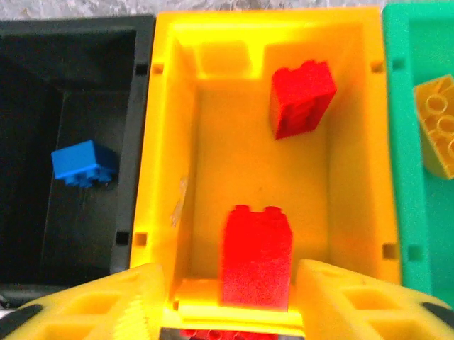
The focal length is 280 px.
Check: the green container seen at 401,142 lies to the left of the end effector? No
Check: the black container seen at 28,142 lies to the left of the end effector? Yes
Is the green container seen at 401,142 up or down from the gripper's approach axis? For pointing at the green container seen at 401,142, the required vertical shift in gripper coordinates is up.
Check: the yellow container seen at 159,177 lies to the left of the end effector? Yes
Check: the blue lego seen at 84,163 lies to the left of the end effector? Yes
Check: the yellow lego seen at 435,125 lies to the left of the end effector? No
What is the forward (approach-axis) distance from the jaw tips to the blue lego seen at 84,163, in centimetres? Counting only the direction the gripper points, the blue lego seen at 84,163 is ahead of the jaw tips by 10.7 centimetres.
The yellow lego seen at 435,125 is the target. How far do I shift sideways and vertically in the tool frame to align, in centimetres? Aligning the claw with the yellow lego seen at 435,125 in gripper coordinates takes 13.3 centimetres to the right and 2.3 centimetres up.
